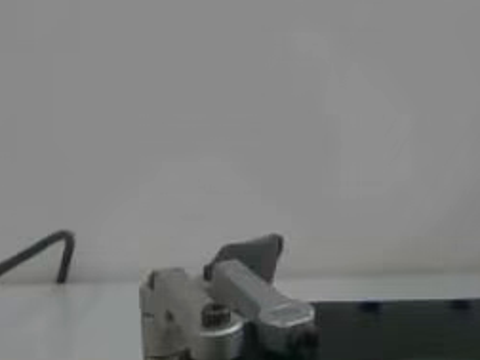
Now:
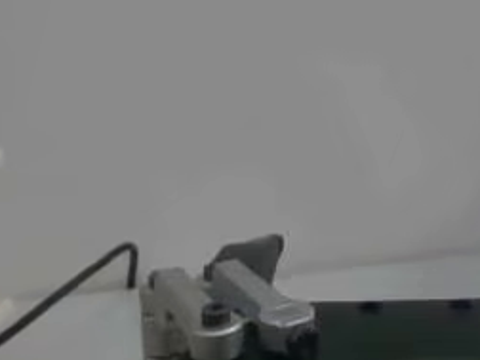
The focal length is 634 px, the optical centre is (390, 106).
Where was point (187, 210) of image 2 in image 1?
[138, 200]
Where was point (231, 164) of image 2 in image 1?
[193, 154]
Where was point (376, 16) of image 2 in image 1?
[367, 10]
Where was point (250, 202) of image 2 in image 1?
[210, 198]
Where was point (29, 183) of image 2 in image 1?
out of view
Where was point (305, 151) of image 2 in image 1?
[276, 147]
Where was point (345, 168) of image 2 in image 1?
[318, 170]
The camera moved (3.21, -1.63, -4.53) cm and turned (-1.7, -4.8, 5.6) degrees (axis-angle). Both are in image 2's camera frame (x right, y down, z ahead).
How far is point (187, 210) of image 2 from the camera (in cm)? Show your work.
Same point in image 1: (138, 200)
Lens distortion: small
Without the rotation = (138, 200) rotated by (1.7, 4.8, -5.6) degrees = (208, 199)
Shift in x = 208 - 187 = 21 px
Pixels from centre = 208 - 390 = -182 px
Depth = (focal length × move right - pixels from centre × move ahead) / shift = (634 × 3.21 - (-182) × (-4.53)) / 21 = (2035.14 - 824.46) / 21 = 1210.68 / 21 = 57.7 cm
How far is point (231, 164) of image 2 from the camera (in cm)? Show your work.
Same point in image 1: (193, 154)
Lens distortion: small
Without the rotation = (193, 154) rotated by (1.7, 4.8, -5.6) degrees = (255, 150)
Shift in x = 255 - 231 = 24 px
Pixels from centre = 255 - 390 = -135 px
Depth = (focal length × move right - pixels from centre × move ahead) / shift = (634 × 3.21 - (-135) × (-4.53)) / 24 = (2035.14 - 611.55) / 24 = 1423.59 / 24 = 59.3 cm
